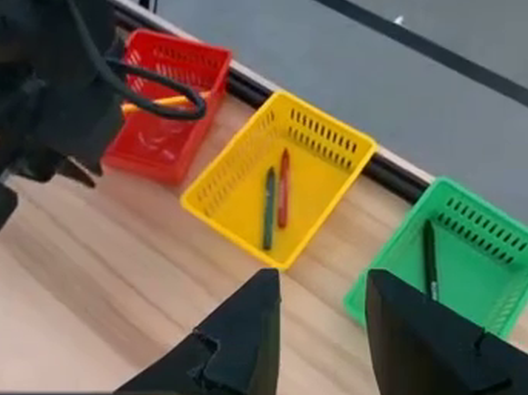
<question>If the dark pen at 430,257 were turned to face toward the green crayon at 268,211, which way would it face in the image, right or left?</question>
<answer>Left.</answer>
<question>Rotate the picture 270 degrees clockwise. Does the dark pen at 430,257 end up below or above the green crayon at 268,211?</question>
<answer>Above.</answer>
